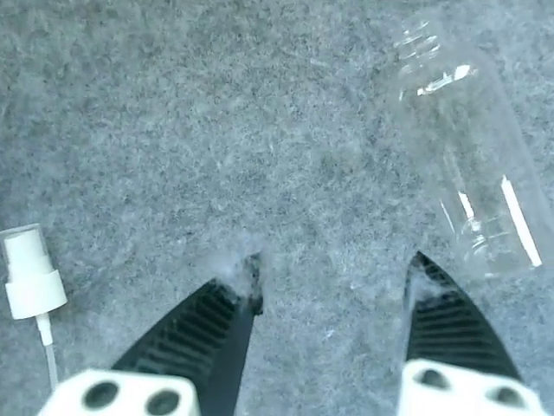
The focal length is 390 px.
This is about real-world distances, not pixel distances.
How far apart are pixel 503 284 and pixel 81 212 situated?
8.26 inches

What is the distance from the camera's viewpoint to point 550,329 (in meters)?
0.200

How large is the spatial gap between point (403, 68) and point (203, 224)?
4.64 inches

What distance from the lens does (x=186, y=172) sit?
0.609 ft

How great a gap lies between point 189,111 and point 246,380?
0.138 metres

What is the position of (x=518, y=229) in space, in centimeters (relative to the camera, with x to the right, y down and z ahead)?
(11.8, 1.0, 19.1)

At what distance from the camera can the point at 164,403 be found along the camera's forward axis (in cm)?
7.3

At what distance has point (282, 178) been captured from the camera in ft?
0.611

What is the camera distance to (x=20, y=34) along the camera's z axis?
6.91 inches

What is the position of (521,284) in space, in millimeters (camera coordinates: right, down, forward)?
(122, 38, 195)

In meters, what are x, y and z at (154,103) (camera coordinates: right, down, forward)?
(-0.056, -0.048, 0.181)

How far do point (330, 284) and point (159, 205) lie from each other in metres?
0.092

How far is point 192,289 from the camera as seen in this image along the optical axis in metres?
0.195

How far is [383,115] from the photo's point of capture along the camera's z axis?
0.182 meters

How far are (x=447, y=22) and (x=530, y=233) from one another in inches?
4.24

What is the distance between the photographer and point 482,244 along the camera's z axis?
0.192 metres

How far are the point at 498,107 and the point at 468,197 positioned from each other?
43 mm

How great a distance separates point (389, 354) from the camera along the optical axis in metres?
0.201
